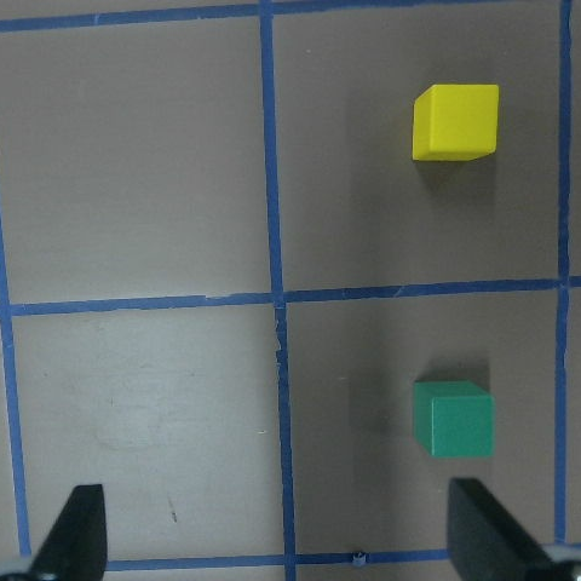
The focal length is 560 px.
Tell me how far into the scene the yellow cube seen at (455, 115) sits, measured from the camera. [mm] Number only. 419
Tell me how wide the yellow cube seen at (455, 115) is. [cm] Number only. 6.0
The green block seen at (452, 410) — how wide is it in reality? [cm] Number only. 6.1
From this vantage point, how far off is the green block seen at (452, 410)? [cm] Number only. 43.8
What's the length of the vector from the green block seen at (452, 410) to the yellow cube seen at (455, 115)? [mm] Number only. 225
